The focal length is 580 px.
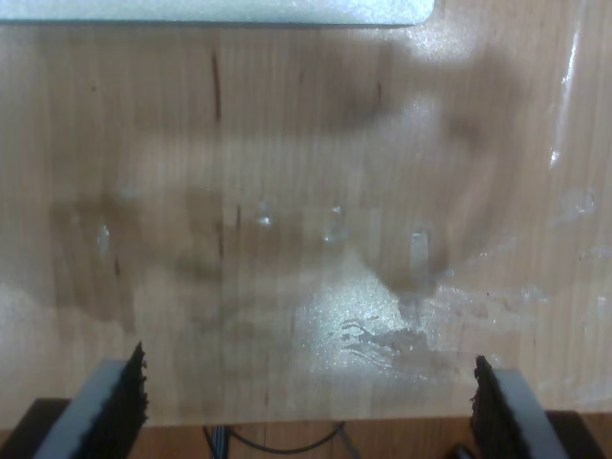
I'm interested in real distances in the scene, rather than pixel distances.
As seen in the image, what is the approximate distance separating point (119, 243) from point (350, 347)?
2.77 inches

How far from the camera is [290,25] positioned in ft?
0.463

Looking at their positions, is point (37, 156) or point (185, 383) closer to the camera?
point (37, 156)

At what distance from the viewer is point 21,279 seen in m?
0.152

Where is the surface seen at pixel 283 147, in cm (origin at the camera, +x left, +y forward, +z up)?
(0.8, 15.0, 2.1)

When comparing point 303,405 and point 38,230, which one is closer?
point 38,230

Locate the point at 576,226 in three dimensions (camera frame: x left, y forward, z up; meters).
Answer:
(-0.075, 0.166, 0.000)

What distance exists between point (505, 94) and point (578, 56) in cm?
2.1

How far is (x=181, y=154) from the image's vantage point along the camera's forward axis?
0.148 m

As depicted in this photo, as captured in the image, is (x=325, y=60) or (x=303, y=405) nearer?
(x=325, y=60)

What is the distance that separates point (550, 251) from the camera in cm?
16.8

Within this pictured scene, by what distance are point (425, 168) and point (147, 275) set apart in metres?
0.079

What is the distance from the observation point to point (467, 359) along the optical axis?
0.571ft

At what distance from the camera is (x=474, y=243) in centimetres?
16.4

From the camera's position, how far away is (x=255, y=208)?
15.4cm

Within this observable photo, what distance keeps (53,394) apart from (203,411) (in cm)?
4.1

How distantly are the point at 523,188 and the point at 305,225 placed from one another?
61mm

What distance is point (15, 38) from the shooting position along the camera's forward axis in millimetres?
136

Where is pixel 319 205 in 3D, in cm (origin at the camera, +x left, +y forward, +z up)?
(-0.2, 15.6, 0.6)

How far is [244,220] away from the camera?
15.4 centimetres

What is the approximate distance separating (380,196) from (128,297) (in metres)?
0.073
